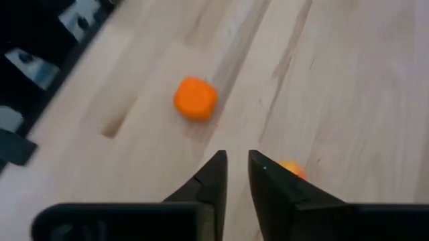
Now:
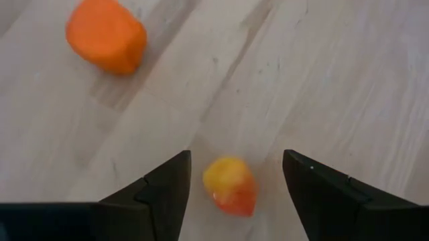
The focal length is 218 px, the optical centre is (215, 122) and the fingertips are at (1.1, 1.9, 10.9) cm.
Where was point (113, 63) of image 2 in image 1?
[203, 115]
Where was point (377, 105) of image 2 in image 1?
[381, 112]
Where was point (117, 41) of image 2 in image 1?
[204, 102]
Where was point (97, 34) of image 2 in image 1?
[193, 100]
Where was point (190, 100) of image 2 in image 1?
[248, 129]
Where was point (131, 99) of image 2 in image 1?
[211, 135]
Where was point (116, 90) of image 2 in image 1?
[201, 131]
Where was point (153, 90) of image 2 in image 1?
[224, 127]
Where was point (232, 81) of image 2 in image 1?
[274, 112]
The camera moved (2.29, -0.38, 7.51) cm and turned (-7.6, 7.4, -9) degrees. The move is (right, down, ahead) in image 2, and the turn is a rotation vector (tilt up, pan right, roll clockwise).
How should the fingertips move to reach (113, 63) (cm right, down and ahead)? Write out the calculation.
Match in image 1: (203, 115)
Lens distortion: small
With the camera's turn undone = (203, 115) rotated by (7.6, -7.4, 9) degrees = (178, 81)
Shift in x = 178 - 113 = 65 px
Pixels from centre = 178 - 215 = -37 px
Depth = (focal length * move right - pixels from centre * move ahead) / shift = (218 * 2.29 - (-37) * 7.51) / 65 = (499.22 - (-277.87)) / 65 = 777.09 / 65 = 12.0 cm
Right of the camera = (x - centre x) * depth / focal length = (113 - 215) * 12.0 / 218 = -5.6 cm
Down from the camera = (y - centre y) * depth / focal length = (63 - 122) * 12.0 / 218 = -3.2 cm
From the fingertips = (right, down, depth) - fingertips = (-5.6, -3.2, 12.0) - (1.1, 1.9, 10.9) = (-6.7, -5.1, 1.1) cm
Between the fingers? no
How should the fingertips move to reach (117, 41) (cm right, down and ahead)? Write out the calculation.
Match in image 1: (204, 102)
Lens distortion: small
With the camera's turn undone = (204, 102) rotated by (7.6, -7.4, 9) degrees = (181, 68)
Shift in x = 181 - 117 = 64 px
Pixels from centre = 181 - 215 = -34 px
Depth = (focal length * move right - pixels from centre * move ahead) / shift = (218 * 2.29 - (-34) * 7.51) / 64 = (499.22 - (-255.34)) / 64 = 754.56 / 64 = 11.8 cm
Right of the camera = (x - centre x) * depth / focal length = (117 - 215) * 11.8 / 218 = -5.3 cm
Down from the camera = (y - centre y) * depth / focal length = (41 - 122) * 11.8 / 218 = -4.4 cm
From the fingertips = (right, down, depth) - fingertips = (-5.3, -4.4, 11.8) - (1.1, 1.9, 10.9) = (-6.4, -6.3, 0.9) cm
Between the fingers? no
